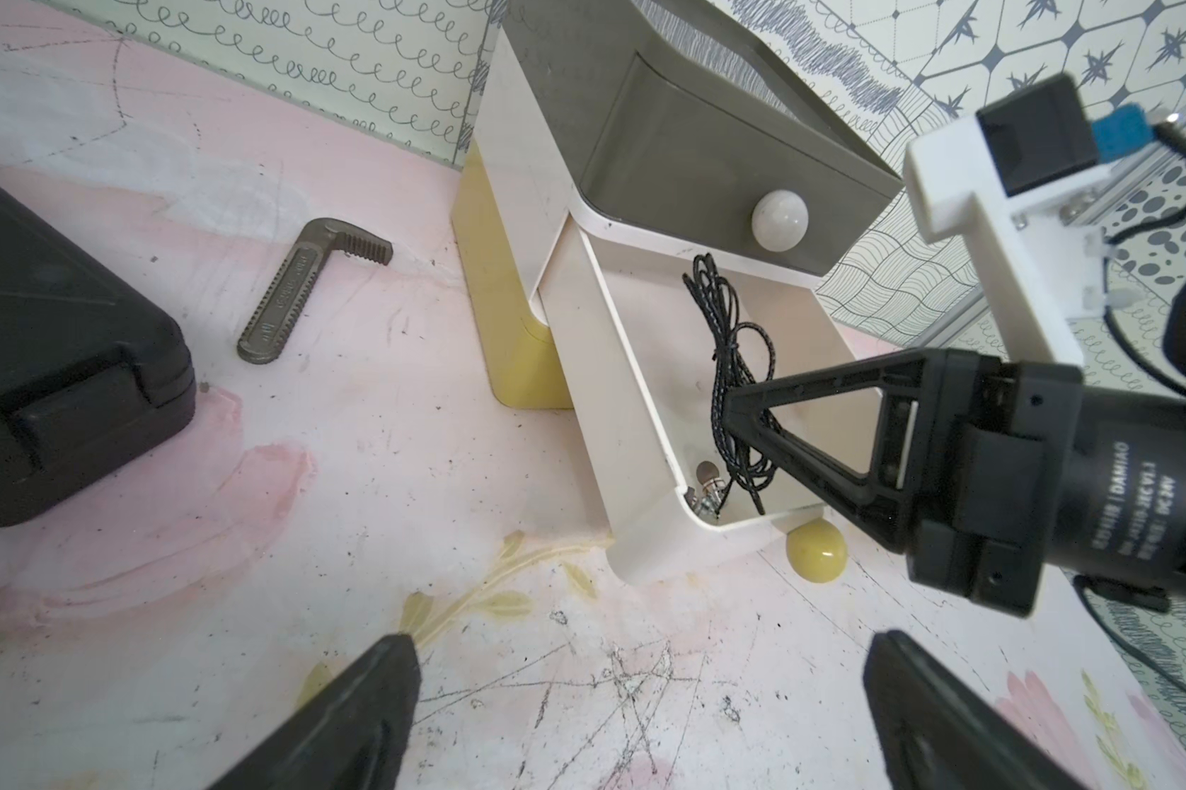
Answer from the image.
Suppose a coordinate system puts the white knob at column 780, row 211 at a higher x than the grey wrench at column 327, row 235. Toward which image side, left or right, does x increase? right
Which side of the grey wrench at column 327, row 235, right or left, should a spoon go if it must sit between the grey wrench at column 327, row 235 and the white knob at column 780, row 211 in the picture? right
